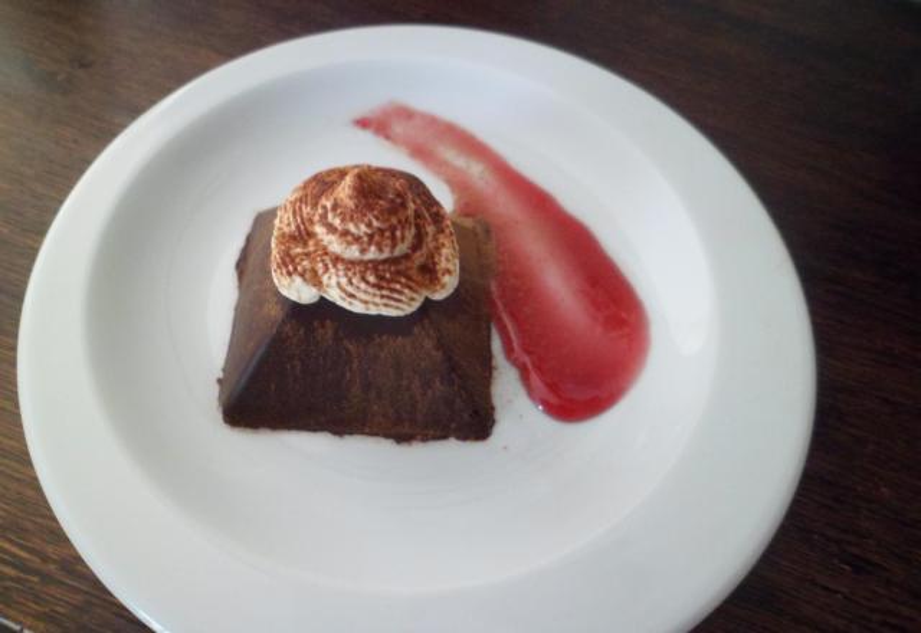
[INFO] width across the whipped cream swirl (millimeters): 46
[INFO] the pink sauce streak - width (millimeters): 34
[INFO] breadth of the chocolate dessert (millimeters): 69
